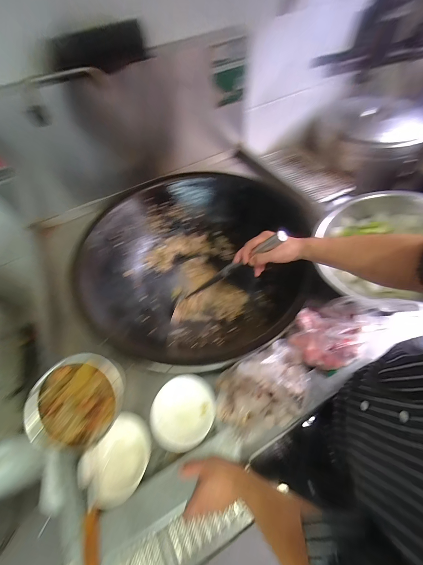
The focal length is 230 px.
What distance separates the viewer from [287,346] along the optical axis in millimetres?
586

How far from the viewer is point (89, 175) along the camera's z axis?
1232mm

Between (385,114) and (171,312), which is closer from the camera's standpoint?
(171,312)

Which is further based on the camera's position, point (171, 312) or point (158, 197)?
point (158, 197)

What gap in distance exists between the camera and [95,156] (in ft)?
3.770

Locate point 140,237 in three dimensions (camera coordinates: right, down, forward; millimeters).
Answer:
(-323, -205, 1029)

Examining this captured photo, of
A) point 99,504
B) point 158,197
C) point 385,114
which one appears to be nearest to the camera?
point 99,504

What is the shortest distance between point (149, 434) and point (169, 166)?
1143mm

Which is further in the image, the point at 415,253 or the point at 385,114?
the point at 385,114

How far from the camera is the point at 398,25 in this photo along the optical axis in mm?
856

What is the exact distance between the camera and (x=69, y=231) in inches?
41.20

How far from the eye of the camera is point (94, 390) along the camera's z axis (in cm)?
51.9

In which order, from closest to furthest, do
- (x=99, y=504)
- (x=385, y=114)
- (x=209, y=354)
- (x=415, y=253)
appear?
(x=415, y=253) < (x=99, y=504) < (x=209, y=354) < (x=385, y=114)

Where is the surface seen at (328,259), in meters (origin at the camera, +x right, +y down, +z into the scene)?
(0.244, -0.048, 0.472)

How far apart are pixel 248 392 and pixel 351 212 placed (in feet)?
2.155

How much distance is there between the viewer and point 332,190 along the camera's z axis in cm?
120.8

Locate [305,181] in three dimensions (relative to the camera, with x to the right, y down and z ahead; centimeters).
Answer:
(52.6, -56.5, 127.3)

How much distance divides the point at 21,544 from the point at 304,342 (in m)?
1.664

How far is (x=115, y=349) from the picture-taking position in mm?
635

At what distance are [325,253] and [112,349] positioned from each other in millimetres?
591

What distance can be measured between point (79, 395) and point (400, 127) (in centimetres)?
164.9

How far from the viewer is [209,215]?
1.083m

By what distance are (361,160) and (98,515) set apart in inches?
62.44
